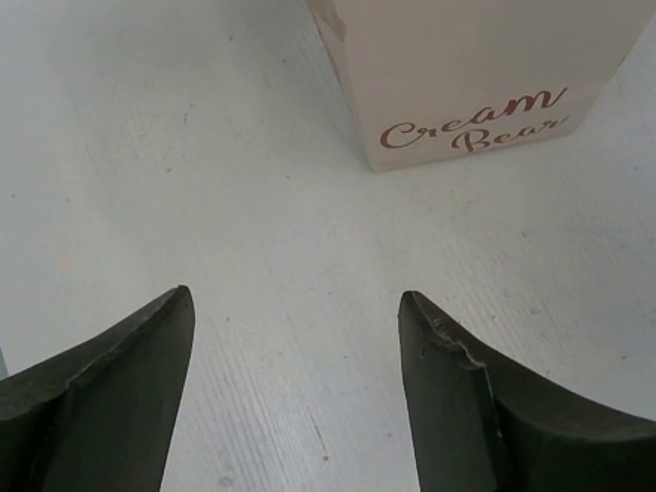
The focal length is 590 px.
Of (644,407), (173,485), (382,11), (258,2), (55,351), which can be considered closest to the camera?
(382,11)

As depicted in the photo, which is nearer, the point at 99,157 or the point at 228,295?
the point at 228,295

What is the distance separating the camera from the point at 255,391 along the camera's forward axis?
313mm

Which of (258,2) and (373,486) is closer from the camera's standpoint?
(373,486)

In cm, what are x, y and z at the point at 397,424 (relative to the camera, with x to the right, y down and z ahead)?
(3.5, 9.1, 30.0)

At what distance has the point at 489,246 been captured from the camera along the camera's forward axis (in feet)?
1.02

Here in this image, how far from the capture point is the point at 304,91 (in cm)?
33.9

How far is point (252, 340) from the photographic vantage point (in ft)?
1.04

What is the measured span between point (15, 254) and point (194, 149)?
0.13m

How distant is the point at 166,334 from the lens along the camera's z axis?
123 millimetres

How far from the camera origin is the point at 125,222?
340 millimetres

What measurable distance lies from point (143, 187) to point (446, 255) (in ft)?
0.59

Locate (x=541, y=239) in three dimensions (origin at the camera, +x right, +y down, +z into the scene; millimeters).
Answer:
(112, -4, 306)

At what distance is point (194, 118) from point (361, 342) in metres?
0.16

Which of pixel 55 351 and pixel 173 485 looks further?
pixel 55 351

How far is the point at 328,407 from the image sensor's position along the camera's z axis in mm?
306

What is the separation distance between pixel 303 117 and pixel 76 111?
0.473 feet

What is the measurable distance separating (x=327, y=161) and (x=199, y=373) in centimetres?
13.7

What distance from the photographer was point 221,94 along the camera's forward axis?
1.137 feet

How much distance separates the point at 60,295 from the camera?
0.34 meters

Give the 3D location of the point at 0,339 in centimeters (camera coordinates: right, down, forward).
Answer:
(-19.3, 5.5, 33.8)

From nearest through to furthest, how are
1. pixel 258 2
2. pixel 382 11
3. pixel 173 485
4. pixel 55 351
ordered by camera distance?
pixel 382 11
pixel 173 485
pixel 55 351
pixel 258 2
